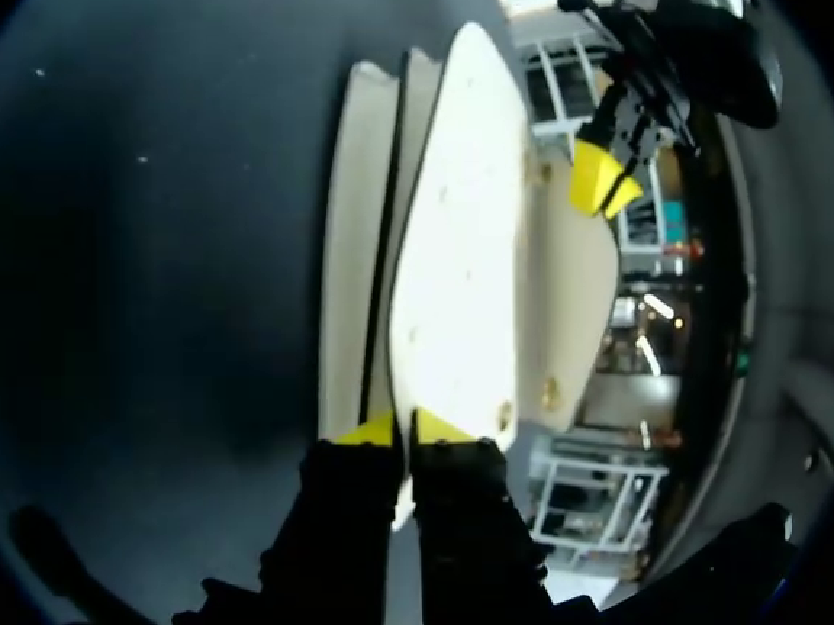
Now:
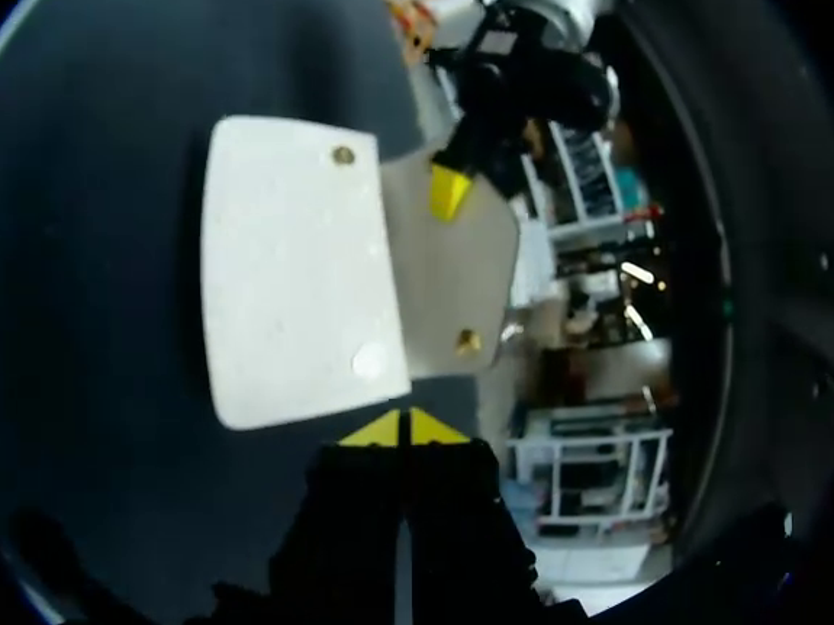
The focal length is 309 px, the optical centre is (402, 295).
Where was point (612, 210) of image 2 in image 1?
[654, 240]
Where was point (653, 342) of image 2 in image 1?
[660, 379]
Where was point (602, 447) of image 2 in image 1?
[597, 473]
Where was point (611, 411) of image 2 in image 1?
[612, 439]
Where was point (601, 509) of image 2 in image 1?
[581, 535]
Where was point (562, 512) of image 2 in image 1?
[543, 530]
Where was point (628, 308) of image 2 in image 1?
[641, 338]
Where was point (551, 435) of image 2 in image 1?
[550, 452]
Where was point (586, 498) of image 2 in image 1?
[570, 520]
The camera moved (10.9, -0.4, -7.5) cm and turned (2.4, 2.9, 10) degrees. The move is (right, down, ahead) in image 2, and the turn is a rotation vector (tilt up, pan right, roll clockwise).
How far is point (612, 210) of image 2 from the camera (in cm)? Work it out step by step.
Match in image 1: (654, 240)
Lens distortion: too large to triangulate
Depth by eye ≈ 211.5 cm
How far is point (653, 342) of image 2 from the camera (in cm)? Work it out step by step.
Match in image 1: (660, 379)
Lens distortion: too large to triangulate
Depth by eye ≈ 337.7 cm
